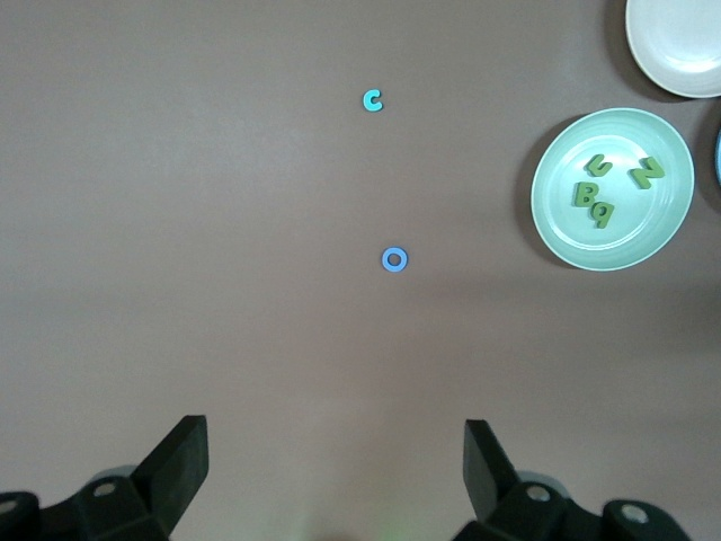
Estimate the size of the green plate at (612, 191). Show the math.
Physical size ≈ 19.8 cm
Opposite edges: (612, 108), (612, 269)
Apparent size = 269 − 108 = 161 px
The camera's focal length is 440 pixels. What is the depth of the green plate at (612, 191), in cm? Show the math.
Distance = focal length × physical size ÷ apparent size = 440 × 19.8 ÷ 161 = 54.1 cm
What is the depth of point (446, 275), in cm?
59.1
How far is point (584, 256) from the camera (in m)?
0.564
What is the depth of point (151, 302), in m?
0.610
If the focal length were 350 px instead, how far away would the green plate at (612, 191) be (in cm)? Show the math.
Distance = focal length × physical size ÷ apparent size = 350 × 19.8 ÷ 161 = 43.0 cm
